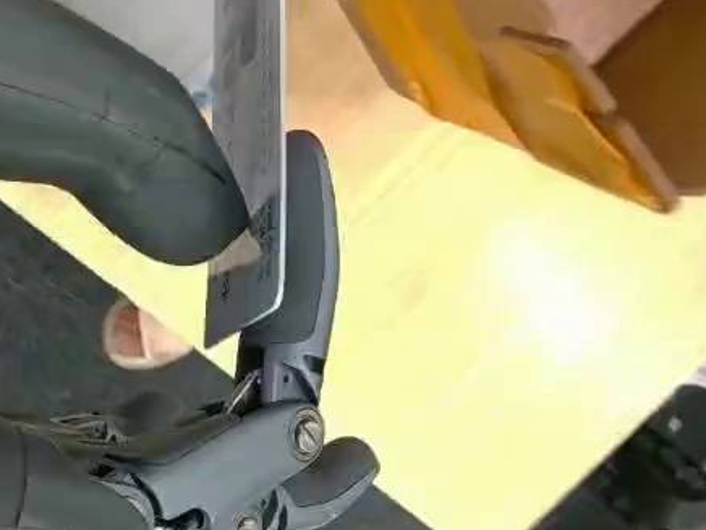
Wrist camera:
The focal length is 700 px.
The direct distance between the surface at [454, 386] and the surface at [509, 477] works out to 5 inches.
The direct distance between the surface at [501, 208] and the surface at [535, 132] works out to 6 inches.
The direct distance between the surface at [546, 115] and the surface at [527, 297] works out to 9 inches.
